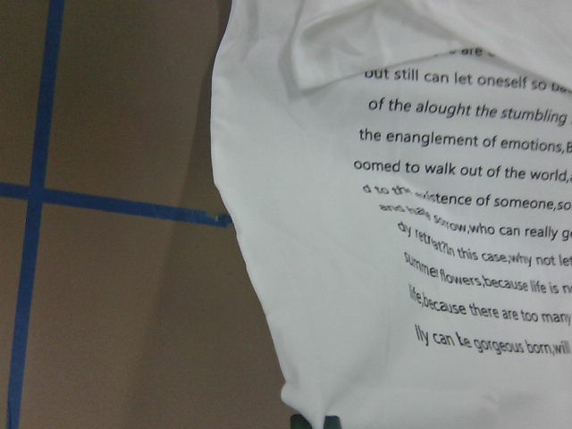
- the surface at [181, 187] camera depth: 30 centimeters
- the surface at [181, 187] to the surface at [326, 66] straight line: 13 centimeters
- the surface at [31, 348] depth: 30 centimeters
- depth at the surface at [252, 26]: 28 centimeters
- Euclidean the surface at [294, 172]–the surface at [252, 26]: 10 centimeters
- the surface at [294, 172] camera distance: 29 centimeters
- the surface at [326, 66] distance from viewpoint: 28 centimeters
